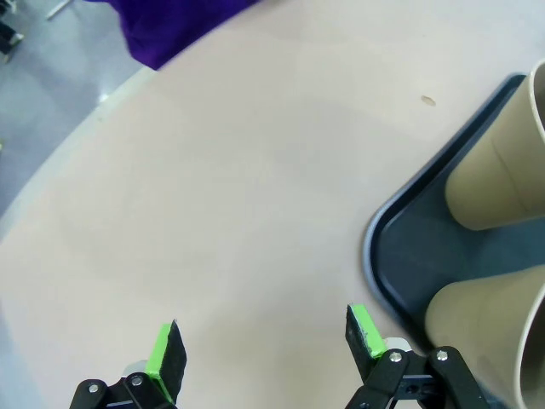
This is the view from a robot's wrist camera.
(1) what is distance of the spot at pixel column 81, row 51 to the camera
Answer in mm. No need to be exact. Leave out the unit.
Solution: 1382
(2) does the spot at pixel column 379, row 378 sit further than 50 mm away from the lens
Solution: yes
(3) I'm wondering how far the spot at pixel column 216, row 394 is from the spot at pixel column 111, row 33. Answer in mm. No need to be exact. Leave out the unit.
Solution: 1816
(4) Tell me if the spot at pixel column 83, row 110 is nearer to the camera than 1000 mm.
Solution: no
(5) For this image, determine the depth of the spot at pixel column 111, row 33. Answer in mm. No need to be exact. Leave out the unit.
Solution: 1375
(6) What depth does the camera see the spot at pixel column 373, row 280 at, in mm? No need to be exact. Leave out the unit.
Solution: 241
(7) What distance is there between the spot at pixel column 83, row 110 and the spot at pixel column 379, row 378, in mm? No need to be exact. Leave out the unit.
Solution: 1614
